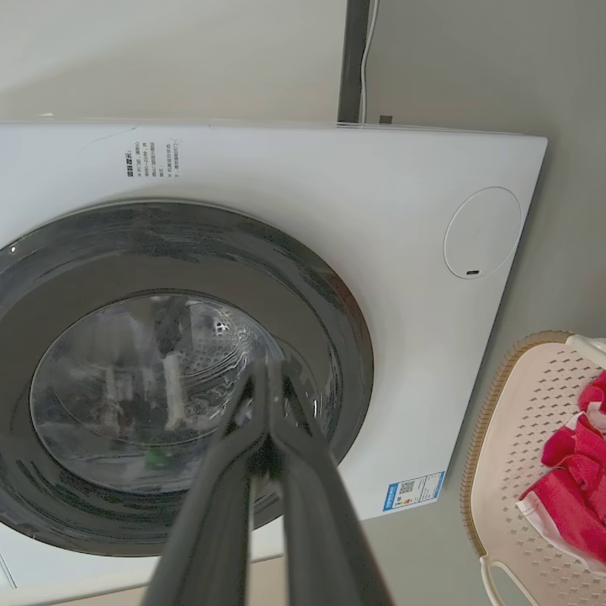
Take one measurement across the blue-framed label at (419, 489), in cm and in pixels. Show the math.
True size ≈ 10.4 cm
Endpoints: (385, 498), (441, 485)
Apparent size = √((441 - 385)² + (498 - 485)²) = 57 px
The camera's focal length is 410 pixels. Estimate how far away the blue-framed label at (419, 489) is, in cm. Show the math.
Depth = focal length · true size / apparent size = 410 · 10.4 / 57 = 74.8 cm
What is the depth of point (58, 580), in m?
0.611
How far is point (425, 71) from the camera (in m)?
0.681
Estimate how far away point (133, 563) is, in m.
0.623
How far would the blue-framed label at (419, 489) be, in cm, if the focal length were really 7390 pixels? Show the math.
Depth = focal length · true size / apparent size = 7390 · 10.4 / 57 = 1348.4 cm
